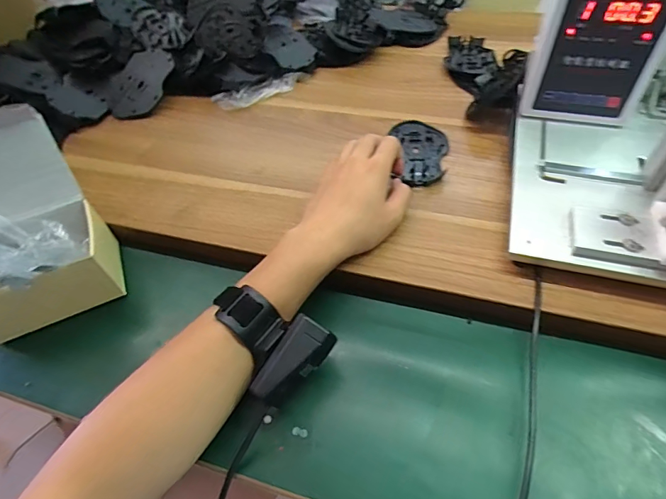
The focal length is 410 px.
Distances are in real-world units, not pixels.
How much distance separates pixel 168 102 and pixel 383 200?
38.6 centimetres

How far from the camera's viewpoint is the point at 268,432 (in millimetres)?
328

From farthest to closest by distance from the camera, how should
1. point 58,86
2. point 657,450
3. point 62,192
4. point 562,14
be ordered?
point 58,86
point 62,192
point 562,14
point 657,450

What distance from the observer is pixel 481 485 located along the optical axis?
0.297m

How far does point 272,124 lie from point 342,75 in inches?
5.87

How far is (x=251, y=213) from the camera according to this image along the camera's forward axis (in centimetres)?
44.4

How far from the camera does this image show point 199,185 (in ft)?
1.531

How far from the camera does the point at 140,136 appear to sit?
559 millimetres

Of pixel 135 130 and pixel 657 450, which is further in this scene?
pixel 135 130

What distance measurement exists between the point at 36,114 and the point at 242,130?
0.749ft

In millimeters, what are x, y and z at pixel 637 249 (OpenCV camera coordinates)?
(245, 0, 332)

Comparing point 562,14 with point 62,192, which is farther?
point 62,192

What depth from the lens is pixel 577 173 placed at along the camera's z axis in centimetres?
41.1

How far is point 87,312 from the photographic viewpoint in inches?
16.33

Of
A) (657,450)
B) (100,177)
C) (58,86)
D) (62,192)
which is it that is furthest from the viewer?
(58,86)

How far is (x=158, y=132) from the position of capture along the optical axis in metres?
0.573

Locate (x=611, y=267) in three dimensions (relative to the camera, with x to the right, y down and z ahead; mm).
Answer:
(229, 15, 340)

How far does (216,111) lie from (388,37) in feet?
0.995

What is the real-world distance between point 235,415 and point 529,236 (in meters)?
0.291

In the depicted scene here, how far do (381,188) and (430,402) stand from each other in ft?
0.634

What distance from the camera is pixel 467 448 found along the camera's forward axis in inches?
12.24

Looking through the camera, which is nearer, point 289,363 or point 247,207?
point 289,363

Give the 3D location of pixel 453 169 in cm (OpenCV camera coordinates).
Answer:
(13.5, -8.9, 46.1)
